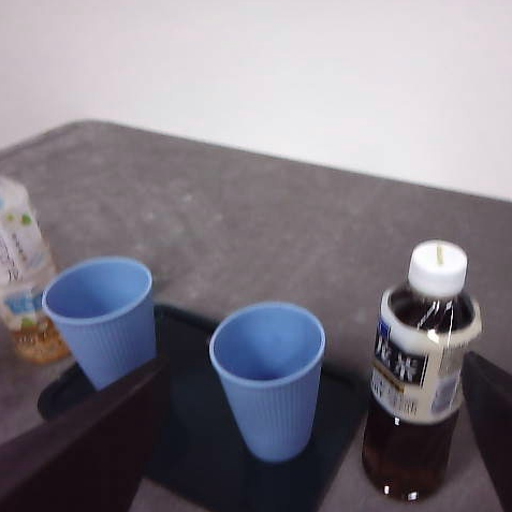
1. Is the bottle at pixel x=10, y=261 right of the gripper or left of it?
The bottle at pixel x=10, y=261? left.
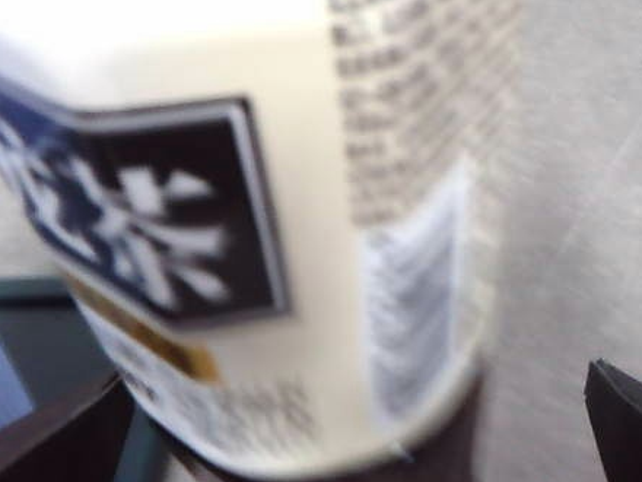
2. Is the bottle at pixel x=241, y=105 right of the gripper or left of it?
The bottle at pixel x=241, y=105? left.
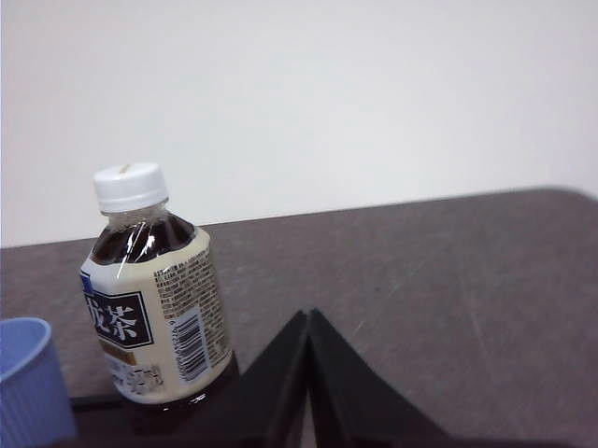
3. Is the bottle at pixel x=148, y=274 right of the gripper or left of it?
The bottle at pixel x=148, y=274? left.
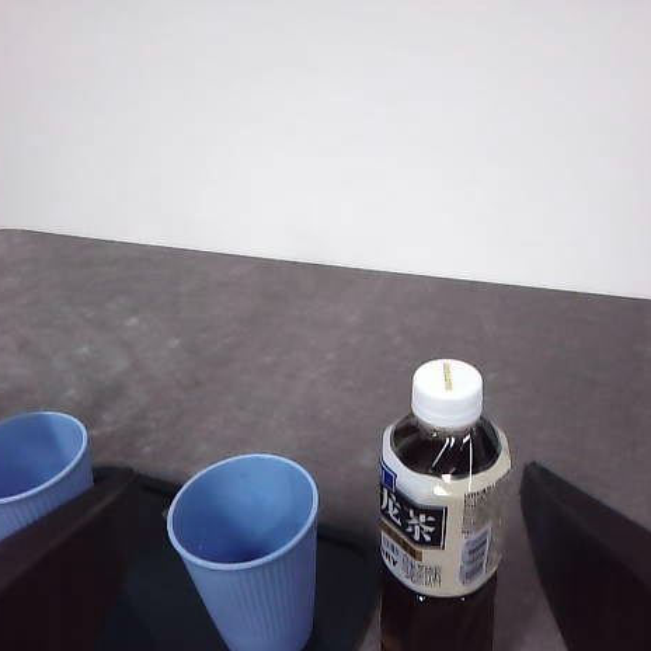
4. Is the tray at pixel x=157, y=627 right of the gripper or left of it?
The tray at pixel x=157, y=627? left.
